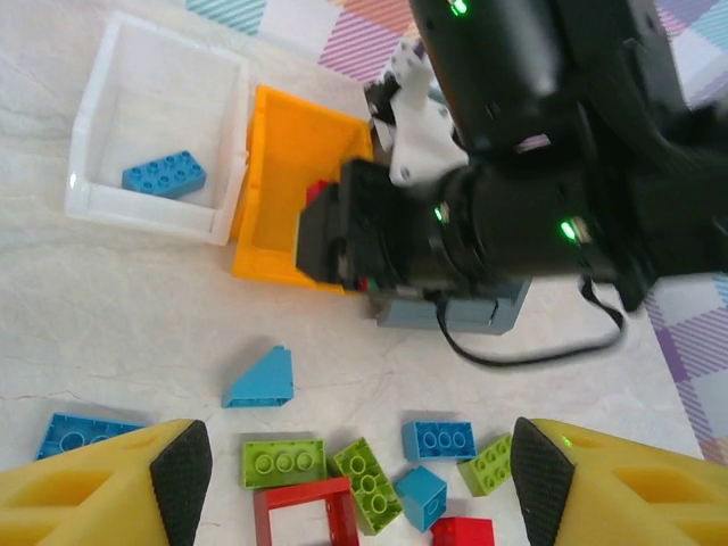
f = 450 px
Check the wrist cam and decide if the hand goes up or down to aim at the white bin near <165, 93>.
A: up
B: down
A

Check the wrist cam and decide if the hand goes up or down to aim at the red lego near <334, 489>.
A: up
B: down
B

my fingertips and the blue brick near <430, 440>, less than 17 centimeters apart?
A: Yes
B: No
B

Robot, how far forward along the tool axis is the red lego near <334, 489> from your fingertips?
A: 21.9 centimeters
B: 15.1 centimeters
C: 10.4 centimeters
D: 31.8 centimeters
B

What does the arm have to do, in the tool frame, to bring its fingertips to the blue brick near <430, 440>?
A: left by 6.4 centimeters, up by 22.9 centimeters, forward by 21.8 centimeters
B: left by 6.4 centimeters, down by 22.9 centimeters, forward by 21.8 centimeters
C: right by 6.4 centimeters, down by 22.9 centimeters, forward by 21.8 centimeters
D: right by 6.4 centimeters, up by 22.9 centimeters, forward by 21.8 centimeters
C

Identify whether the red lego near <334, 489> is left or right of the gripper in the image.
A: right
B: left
B

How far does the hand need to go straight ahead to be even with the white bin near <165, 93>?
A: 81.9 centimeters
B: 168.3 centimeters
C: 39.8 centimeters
C

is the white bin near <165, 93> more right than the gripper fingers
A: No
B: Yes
A

